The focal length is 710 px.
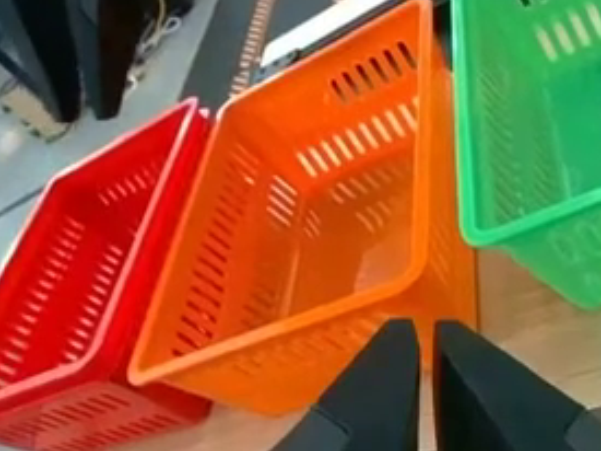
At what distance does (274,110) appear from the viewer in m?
0.333

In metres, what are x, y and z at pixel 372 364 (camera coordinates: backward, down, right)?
(-0.085, 0.017, 0.009)

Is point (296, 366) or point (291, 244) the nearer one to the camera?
point (296, 366)

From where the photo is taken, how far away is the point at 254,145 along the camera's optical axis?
1.122 ft

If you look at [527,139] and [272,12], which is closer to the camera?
[527,139]

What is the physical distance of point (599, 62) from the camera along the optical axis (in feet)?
0.916

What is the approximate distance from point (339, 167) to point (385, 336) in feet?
0.833

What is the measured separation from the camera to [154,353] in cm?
25.3

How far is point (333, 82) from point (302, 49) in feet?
1.721

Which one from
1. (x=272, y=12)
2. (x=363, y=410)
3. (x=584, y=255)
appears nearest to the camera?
(x=363, y=410)

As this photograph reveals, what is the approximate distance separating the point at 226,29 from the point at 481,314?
11.112 feet

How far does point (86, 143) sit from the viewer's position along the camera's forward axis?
3.531m

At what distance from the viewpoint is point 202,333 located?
27.3 cm

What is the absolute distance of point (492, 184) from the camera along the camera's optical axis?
200 millimetres

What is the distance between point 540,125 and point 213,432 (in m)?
0.176

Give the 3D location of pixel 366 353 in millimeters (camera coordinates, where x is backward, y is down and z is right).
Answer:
(-89, 16, 8)

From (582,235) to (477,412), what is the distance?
0.115 meters

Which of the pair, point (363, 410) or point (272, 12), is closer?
point (363, 410)

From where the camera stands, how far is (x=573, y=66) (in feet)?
0.936

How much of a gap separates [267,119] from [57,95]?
103 mm

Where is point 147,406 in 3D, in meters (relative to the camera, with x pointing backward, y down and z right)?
(-0.280, 0.070, -0.059)

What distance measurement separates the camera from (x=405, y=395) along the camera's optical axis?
7.6cm

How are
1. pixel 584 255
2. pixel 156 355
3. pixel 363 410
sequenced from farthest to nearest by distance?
pixel 156 355 > pixel 584 255 > pixel 363 410
